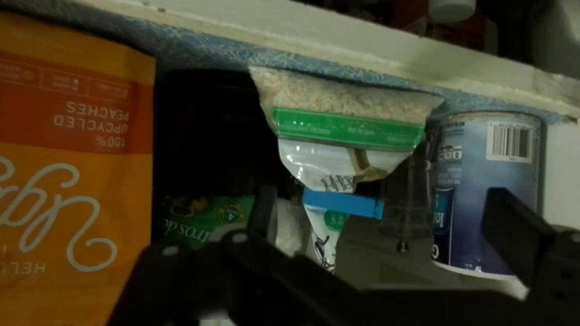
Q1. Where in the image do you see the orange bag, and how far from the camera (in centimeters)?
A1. (63,190), 21.5 centimeters

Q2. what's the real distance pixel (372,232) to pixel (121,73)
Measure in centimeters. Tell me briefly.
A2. The real-world distance between pixel (372,232) and pixel (121,73) is approximately 39.0 centimeters.

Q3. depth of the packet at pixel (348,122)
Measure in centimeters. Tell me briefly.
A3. Relative to the camera, the packet at pixel (348,122) sits at a depth of 25.3 centimeters.

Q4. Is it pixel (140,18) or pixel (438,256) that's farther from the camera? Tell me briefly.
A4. Of pixel (140,18) and pixel (438,256), the one with the larger depth is pixel (438,256).

